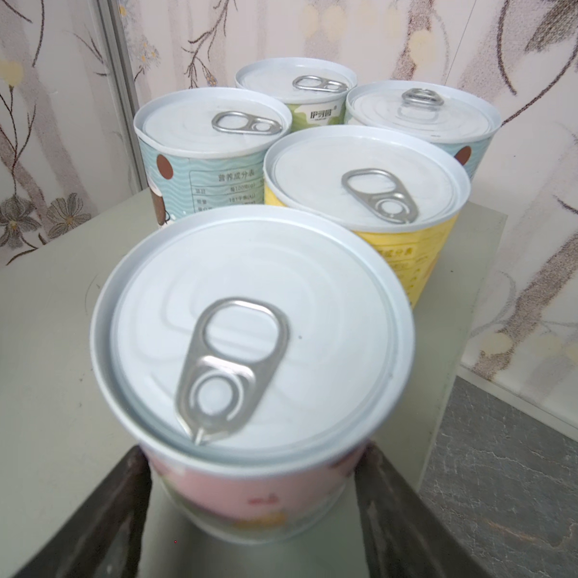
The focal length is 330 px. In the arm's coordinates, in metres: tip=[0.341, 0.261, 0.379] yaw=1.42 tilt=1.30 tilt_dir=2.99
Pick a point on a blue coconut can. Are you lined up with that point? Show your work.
Blue coconut can: pixel (208, 133)
Spot straight below the gripper: (247, 464)
Gap right in the picture ≈ -0.018 m
Gap up in the picture ≈ 0.120 m
Picture right, in the arm's axes = (cos(yaw), sin(yaw)) = (cos(1.42), sin(1.42)) = (0.150, 0.989)
Picture up, in the arm's axes = (-sin(yaw), cos(yaw)) = (-0.989, 0.150)
Move = gap right · picture right + gap up · picture up = -0.018 · (0.150, 0.989) + 0.120 · (-0.989, 0.150) = (-0.121, 0.000) m
New position = tip + move = (0.341, 0.261) + (-0.121, 0.000) = (0.220, 0.261) m
Length of the move = √((-0.121)² + 0.000²) = 0.121 m
Lined up (within 0.02 m)? 0.121 ≥ 0.02, so no
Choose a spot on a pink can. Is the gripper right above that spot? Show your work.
Pink can: pixel (253, 332)
Spot straight below the gripper: (247, 464)
Gap right in the picture ≈ 0.001 m
Gap up in the picture ≈ 0.013 m
Picture right, in the arm's axes = (cos(yaw), sin(yaw)) = (cos(1.42), sin(1.42)) = (0.150, 0.989)
Picture up, in the arm's axes = (-sin(yaw), cos(yaw)) = (-0.989, 0.150)
Move = gap right · picture right + gap up · picture up = 0.001 · (0.150, 0.989) + 0.013 · (-0.989, 0.150) = (-0.013, 0.003) m
New position = tip + move = (0.341, 0.261) + (-0.013, 0.003) = (0.328, 0.264) m
Length of the move = √((-0.013)² + 0.003²) = 0.013 m
Lined up (within 0.02 m)? 0.013 < 0.02, so yes
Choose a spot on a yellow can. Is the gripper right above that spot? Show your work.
Yellow can: pixel (369, 177)
Spot straight below the gripper: (247, 464)
Gap right in the picture ≈ 0.046 m
Gap up in the picture ≈ 0.081 m
Picture right, in the arm's axes = (cos(yaw), sin(yaw)) = (cos(1.42), sin(1.42)) = (0.150, 0.989)
Picture up, in the arm's axes = (-sin(yaw), cos(yaw)) = (-0.989, 0.150)
Move = gap right · picture right + gap up · picture up = 0.046 · (0.150, 0.989) + 0.081 · (-0.989, 0.150) = (-0.073, 0.058) m
New position = tip + move = (0.341, 0.261) + (-0.073, 0.058) = (0.268, 0.319) m
Length of the move = √((-0.073)² + 0.058²) = 0.093 m
Lined up (within 0.02 m)? 0.093 ≥ 0.02, so no
